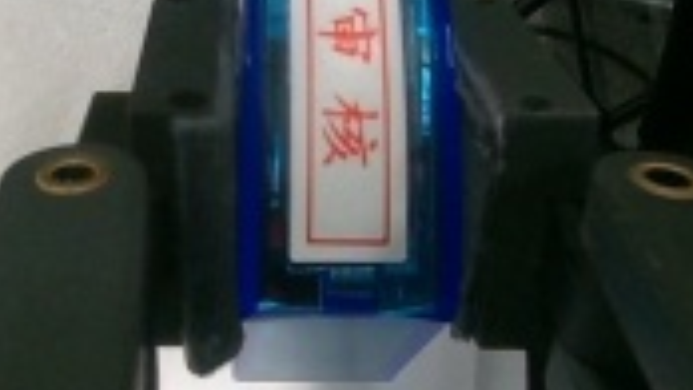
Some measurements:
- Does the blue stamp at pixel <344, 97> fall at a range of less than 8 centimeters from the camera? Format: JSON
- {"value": false}
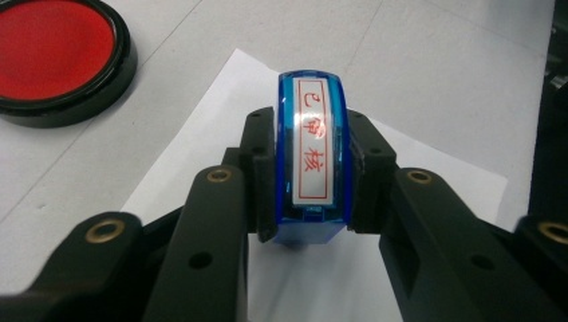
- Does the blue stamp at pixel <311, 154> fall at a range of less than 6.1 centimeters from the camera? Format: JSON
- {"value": false}
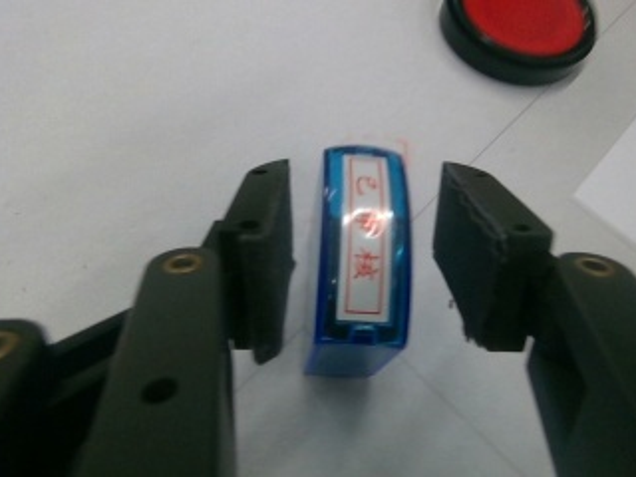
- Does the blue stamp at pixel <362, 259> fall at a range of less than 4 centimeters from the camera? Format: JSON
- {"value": false}
